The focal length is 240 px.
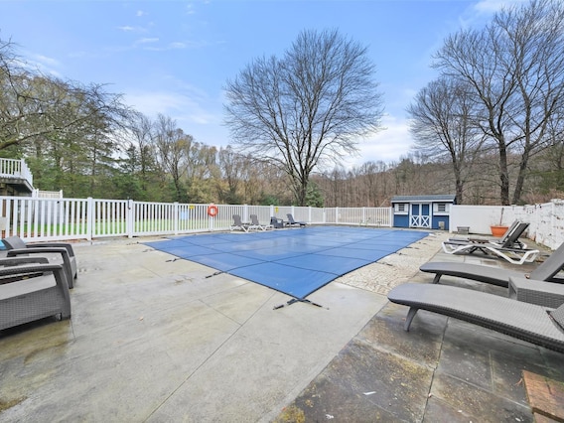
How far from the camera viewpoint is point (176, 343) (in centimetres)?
193

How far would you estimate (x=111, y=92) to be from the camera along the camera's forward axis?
676cm

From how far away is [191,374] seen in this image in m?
1.55

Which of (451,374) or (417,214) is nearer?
(451,374)

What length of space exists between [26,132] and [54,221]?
301 centimetres

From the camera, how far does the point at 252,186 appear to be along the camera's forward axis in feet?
82.4

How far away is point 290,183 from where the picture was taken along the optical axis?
2210 centimetres

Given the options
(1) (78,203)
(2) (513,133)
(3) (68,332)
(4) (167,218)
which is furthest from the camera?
(2) (513,133)

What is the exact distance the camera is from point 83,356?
1.70m

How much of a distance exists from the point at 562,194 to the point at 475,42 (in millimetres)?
11095

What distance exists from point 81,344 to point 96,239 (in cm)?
684

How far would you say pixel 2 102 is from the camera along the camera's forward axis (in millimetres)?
4859

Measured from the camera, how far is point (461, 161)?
16.9 metres

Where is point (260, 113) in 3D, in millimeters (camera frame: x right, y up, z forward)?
(-1632, 7170, 17178)

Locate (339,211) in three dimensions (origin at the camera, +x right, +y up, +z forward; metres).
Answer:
(4.27, -0.02, 18.25)

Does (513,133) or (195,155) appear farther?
(195,155)

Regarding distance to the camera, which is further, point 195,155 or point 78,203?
point 195,155

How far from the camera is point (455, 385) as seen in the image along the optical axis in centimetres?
154

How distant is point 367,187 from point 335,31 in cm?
1833

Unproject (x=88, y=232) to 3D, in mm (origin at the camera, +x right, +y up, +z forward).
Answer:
(-6029, -655, 7021)

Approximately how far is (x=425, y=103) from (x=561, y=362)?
790 inches

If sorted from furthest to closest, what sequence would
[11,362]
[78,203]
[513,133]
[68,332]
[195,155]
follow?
[195,155], [513,133], [78,203], [68,332], [11,362]

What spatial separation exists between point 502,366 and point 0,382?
133 inches
